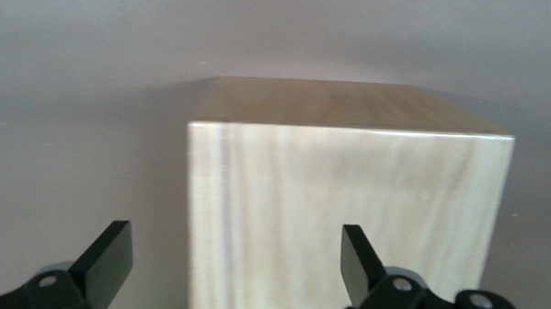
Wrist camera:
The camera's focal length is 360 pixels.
(1) How does the arm need to move the fingertips, in the gripper frame, to reach the block @ column 296, row 158? No need to be exact. Reply in plain English.
Solution: 4 cm to the right, 1 cm up and 13 cm forward from the fingertips.
